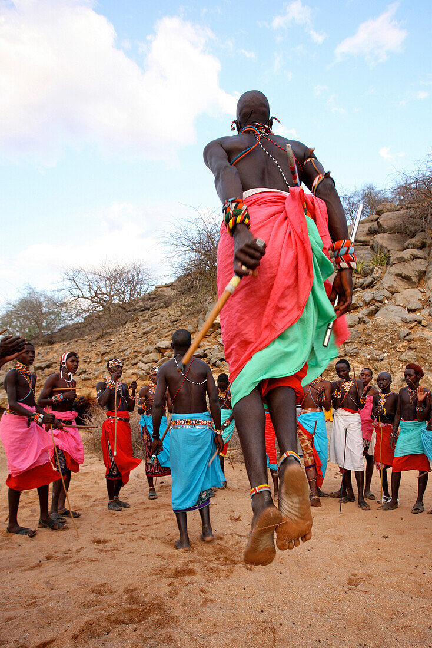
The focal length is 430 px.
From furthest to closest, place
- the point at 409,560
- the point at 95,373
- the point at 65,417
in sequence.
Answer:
the point at 95,373 > the point at 65,417 > the point at 409,560

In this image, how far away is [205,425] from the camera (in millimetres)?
5000

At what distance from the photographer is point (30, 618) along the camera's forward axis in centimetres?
295

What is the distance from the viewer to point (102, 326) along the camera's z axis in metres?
22.0

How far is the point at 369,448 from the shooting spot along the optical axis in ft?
24.2

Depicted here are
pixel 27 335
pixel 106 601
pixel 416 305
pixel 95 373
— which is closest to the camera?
pixel 106 601

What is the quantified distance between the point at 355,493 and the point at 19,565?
217 inches

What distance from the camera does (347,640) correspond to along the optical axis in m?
2.65

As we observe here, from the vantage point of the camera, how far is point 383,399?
270 inches

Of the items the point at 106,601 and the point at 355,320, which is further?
the point at 355,320

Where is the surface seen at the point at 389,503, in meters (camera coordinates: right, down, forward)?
(2.56, 2.64, 6.33)

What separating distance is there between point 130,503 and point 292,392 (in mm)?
5832

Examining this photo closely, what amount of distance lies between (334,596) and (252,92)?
3.63 metres

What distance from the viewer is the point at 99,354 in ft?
63.5

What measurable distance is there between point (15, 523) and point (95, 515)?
124 centimetres

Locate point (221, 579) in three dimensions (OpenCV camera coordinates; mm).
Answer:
(47, 2167, 3645)

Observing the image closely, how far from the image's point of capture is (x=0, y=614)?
119 inches

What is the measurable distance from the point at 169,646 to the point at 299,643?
790mm

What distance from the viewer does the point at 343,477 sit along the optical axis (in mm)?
6750

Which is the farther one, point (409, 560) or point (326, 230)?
point (409, 560)

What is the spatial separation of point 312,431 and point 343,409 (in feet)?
2.02

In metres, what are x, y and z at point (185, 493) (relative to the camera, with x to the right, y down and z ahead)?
(-0.34, 1.88, 4.77)

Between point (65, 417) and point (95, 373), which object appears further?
point (95, 373)
